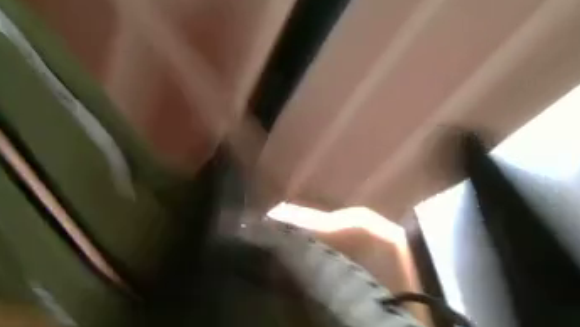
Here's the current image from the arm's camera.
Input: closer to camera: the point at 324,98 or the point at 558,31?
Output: the point at 558,31
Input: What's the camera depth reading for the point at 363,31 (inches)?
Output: 29.6 inches
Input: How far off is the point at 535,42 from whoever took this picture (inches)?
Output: 29.1 inches
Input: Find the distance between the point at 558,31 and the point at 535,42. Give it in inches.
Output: 1.3 inches
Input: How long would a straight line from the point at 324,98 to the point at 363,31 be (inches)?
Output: 5.7 inches
